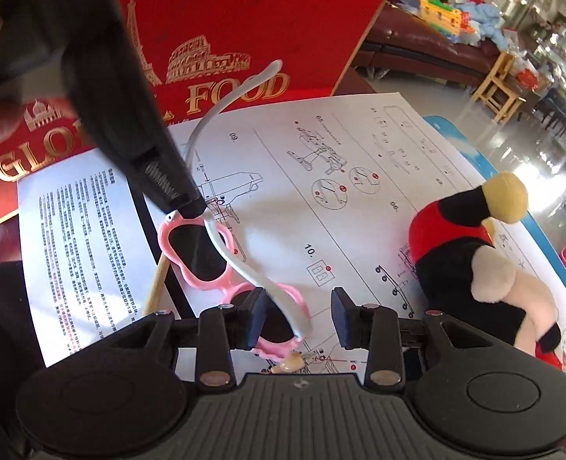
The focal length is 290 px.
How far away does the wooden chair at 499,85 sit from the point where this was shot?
about 172.8 centimeters
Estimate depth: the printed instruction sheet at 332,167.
about 27.9 centimeters
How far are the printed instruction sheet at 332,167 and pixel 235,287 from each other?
about 15.9 centimeters
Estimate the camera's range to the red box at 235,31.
about 20.6 centimeters
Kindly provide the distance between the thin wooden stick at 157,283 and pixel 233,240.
about 6.1 centimeters
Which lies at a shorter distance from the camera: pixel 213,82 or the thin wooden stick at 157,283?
the thin wooden stick at 157,283
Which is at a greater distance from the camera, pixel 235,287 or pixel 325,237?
pixel 325,237
